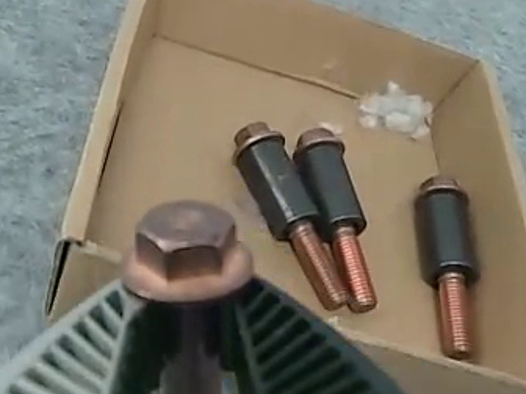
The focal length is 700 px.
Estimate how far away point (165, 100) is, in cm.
28.2
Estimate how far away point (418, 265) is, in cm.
26.8
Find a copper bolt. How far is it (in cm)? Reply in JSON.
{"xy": [312, 254], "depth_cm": 24.3}
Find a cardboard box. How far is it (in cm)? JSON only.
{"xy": [221, 50], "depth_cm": 31.0}
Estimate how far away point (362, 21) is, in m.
0.298
